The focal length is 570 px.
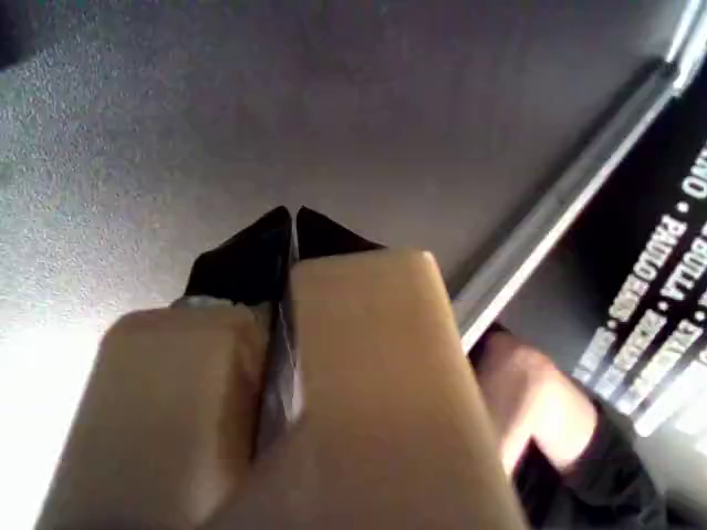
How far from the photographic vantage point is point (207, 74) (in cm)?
20.3

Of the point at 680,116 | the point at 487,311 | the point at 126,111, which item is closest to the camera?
the point at 126,111

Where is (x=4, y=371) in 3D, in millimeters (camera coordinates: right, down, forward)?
(-139, 42, 224)

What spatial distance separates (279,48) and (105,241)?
0.099 metres

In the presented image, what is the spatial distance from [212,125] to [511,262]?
274mm

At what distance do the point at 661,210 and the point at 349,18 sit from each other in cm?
58.7

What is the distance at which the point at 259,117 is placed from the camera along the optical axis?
229 mm

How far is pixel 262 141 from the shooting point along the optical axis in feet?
0.777

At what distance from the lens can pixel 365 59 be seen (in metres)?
0.245

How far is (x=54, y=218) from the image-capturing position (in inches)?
7.84

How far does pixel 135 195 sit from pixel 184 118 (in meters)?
0.034

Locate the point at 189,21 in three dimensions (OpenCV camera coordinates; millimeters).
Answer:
(-54, -80, 188)

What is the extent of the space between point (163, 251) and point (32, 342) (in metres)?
0.062

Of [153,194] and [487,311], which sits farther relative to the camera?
[487,311]

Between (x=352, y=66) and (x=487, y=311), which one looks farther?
(x=487, y=311)

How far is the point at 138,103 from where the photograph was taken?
0.194 metres

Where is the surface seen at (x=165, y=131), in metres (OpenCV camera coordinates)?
(-0.068, -0.048, 0.206)

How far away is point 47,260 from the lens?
207mm

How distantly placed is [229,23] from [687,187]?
1.996ft

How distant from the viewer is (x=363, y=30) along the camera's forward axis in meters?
0.235

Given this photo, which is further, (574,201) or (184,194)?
(574,201)

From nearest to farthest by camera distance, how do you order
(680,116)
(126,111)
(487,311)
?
1. (126,111)
2. (487,311)
3. (680,116)

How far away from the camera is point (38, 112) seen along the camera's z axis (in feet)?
0.575
